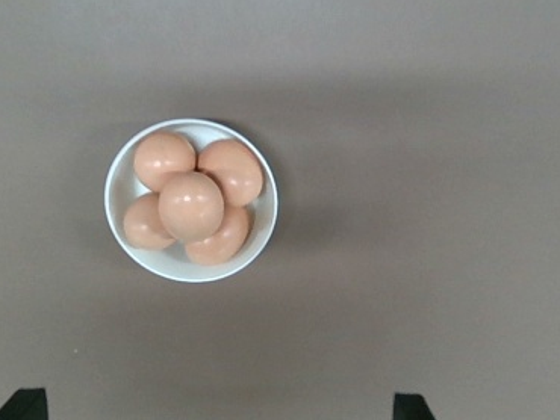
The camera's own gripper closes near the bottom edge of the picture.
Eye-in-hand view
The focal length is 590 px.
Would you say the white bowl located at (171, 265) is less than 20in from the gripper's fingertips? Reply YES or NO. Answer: YES.
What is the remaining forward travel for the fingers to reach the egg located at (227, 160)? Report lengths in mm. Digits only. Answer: 240
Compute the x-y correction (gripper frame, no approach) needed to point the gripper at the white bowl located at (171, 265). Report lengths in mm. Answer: 54 to the left, then 23 down
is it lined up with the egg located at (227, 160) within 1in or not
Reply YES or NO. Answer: NO.
